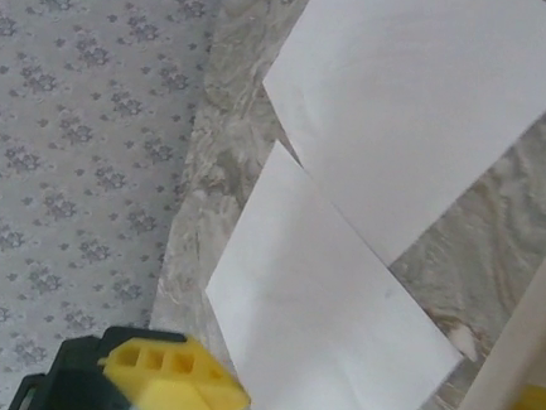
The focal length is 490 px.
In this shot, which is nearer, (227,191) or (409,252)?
(409,252)

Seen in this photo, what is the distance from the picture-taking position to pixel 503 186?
0.968ft

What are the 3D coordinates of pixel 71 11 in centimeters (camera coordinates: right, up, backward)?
(-28.7, 27.5, -68.2)

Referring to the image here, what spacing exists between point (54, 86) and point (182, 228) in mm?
275

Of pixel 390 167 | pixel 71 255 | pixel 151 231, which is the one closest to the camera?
pixel 390 167

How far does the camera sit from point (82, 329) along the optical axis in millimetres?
752

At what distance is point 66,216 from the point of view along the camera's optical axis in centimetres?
71.7

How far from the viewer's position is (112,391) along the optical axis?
20.9 centimetres

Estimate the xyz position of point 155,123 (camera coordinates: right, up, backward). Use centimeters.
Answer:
(-18.5, 12.9, -76.5)

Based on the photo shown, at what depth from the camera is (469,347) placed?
29.2 cm

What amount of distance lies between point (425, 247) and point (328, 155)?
5.52 inches

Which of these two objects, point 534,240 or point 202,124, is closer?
point 534,240

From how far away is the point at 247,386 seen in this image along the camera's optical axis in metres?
0.48

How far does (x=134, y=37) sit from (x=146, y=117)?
4.74 inches

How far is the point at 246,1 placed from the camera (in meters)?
0.66

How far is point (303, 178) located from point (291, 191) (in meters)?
0.02

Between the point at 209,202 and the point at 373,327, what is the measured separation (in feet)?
1.10

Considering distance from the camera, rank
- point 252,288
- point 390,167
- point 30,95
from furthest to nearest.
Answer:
point 30,95
point 252,288
point 390,167

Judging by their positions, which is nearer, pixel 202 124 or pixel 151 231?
pixel 202 124

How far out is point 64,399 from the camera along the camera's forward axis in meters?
0.20

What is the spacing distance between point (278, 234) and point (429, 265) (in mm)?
186

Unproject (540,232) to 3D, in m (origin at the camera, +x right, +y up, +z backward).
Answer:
(0.140, -0.015, -0.272)

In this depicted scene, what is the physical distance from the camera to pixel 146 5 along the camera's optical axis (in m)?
0.73
